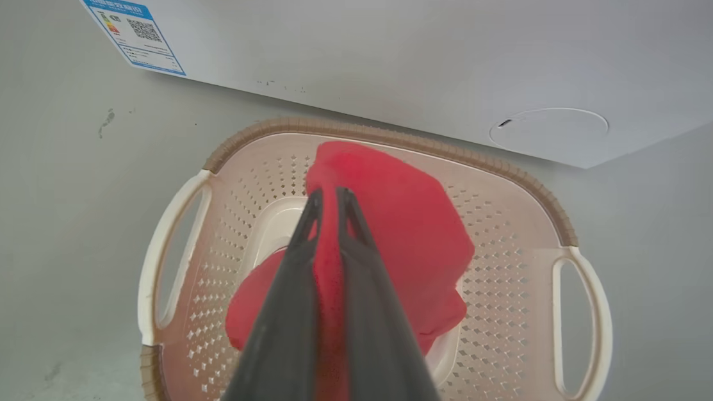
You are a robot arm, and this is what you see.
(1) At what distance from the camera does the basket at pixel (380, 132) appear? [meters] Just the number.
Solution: 0.251
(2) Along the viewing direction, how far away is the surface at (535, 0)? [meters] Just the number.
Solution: 0.203
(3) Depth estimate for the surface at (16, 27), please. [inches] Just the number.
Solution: 15.2
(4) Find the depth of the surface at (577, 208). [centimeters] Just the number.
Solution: 44.4
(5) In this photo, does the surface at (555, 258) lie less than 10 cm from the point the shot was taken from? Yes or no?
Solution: no
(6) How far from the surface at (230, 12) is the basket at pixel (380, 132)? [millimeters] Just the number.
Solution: 168
